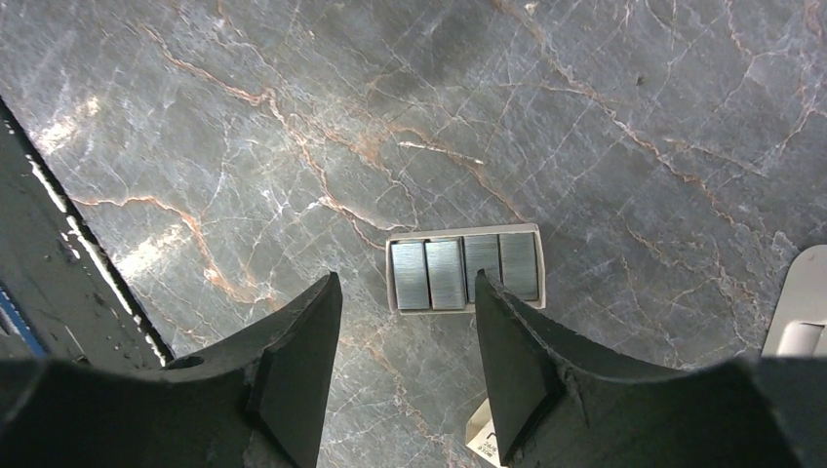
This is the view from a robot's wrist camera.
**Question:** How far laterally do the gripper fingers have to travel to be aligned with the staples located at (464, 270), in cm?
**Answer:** My estimate is 2.2 centimetres right.

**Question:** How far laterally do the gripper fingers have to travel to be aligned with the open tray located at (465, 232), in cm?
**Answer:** My estimate is 2.2 centimetres right.

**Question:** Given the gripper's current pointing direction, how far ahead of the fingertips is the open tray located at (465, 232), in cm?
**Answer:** About 2.1 centimetres along the axis.

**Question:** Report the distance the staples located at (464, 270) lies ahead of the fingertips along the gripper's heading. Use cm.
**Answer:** Roughly 1.0 centimetres.

